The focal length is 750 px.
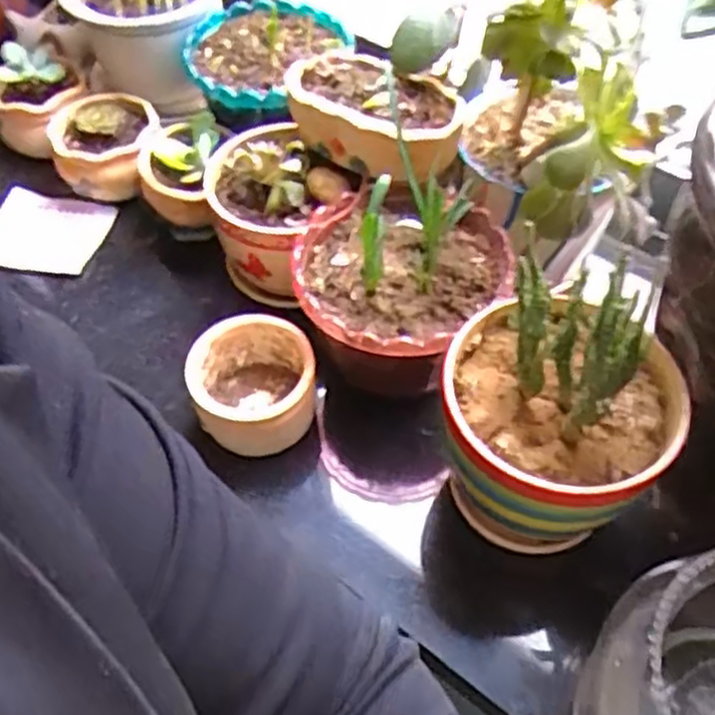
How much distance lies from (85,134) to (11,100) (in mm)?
83

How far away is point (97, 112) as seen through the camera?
26.65 inches

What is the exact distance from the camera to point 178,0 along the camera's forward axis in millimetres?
667

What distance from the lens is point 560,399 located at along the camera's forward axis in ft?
1.486

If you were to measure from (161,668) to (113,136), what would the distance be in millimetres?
575

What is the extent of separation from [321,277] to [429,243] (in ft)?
0.259

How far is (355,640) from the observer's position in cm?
29.0

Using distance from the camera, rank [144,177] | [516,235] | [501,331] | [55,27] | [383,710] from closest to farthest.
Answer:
[383,710]
[501,331]
[516,235]
[144,177]
[55,27]

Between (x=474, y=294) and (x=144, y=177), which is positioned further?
(x=144, y=177)

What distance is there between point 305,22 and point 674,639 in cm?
56.9

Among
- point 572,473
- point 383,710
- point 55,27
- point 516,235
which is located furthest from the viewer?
point 55,27

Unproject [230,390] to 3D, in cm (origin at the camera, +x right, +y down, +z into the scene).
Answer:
(-9.9, 2.6, 58.1)

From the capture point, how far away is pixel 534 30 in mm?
455

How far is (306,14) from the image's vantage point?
674mm

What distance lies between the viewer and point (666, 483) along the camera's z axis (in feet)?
1.716

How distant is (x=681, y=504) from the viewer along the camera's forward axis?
51.7cm

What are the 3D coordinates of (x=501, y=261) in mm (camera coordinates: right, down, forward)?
(100, -67, 520)

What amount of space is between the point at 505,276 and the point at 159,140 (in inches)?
13.35

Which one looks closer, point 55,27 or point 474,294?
point 474,294

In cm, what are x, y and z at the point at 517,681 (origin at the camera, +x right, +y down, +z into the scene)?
(11.8, 23.9, 55.1)

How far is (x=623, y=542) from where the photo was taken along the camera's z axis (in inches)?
21.12

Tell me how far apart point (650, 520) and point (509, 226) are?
231mm

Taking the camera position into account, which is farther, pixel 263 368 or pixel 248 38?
pixel 248 38
